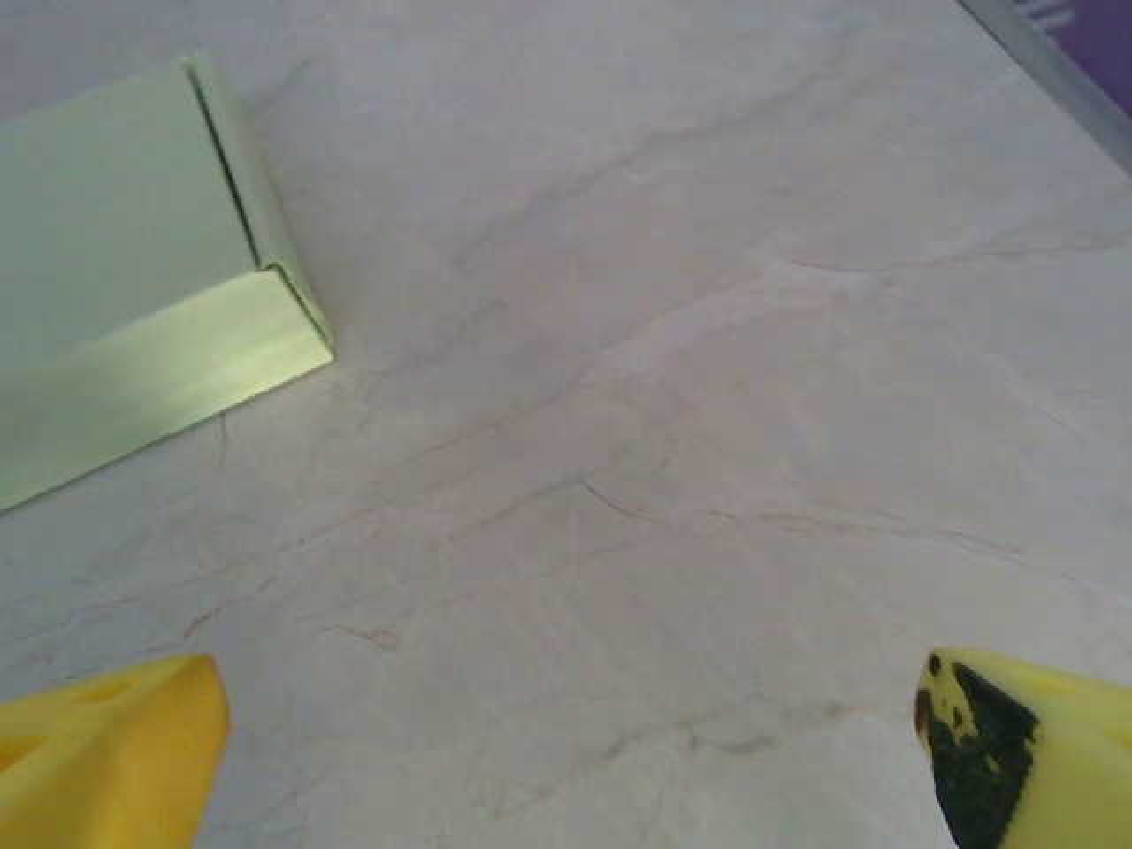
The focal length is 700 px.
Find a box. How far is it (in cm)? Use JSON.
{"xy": [160, 305], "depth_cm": 17.8}
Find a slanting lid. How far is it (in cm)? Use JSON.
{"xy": [119, 216], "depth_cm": 19.4}
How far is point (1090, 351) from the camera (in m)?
0.192
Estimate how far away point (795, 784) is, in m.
0.154
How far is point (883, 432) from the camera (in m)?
0.188
